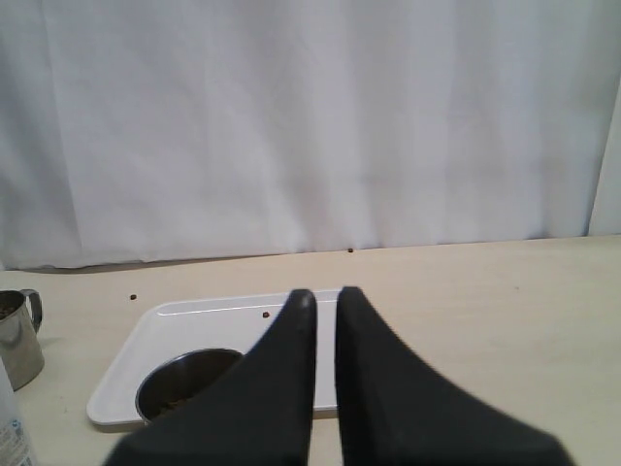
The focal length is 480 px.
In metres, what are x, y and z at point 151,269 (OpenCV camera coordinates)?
(-0.242, 0.087, 0.733)

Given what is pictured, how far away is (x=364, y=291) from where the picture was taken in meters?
0.615

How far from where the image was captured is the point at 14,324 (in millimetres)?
466

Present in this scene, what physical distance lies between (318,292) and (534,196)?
349 mm

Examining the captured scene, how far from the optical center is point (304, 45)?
614 millimetres

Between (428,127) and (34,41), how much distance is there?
0.526 metres

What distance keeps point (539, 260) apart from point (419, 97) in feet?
0.902

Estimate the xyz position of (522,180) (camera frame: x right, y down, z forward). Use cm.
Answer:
(30.2, -4.6, 68.5)

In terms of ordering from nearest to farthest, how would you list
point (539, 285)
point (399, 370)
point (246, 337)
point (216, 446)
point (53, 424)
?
1. point (216, 446)
2. point (399, 370)
3. point (53, 424)
4. point (246, 337)
5. point (539, 285)

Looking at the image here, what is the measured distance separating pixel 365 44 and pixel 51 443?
1.780 feet

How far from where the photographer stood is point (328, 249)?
0.737 m

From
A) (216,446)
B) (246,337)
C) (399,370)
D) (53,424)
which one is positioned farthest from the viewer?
(246,337)

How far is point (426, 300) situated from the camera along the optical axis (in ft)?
1.912

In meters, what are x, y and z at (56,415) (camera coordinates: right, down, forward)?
(-0.234, 0.187, 0.446)

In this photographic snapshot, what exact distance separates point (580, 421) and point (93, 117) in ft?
2.134

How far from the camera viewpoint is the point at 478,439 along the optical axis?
2.16 inches

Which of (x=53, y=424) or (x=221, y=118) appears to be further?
(x=221, y=118)

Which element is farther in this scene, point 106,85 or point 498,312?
point 106,85

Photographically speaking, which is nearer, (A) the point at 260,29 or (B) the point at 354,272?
(A) the point at 260,29

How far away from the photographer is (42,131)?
66.7cm

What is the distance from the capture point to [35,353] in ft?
1.631

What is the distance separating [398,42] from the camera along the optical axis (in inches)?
24.06

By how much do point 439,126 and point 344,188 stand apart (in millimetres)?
155
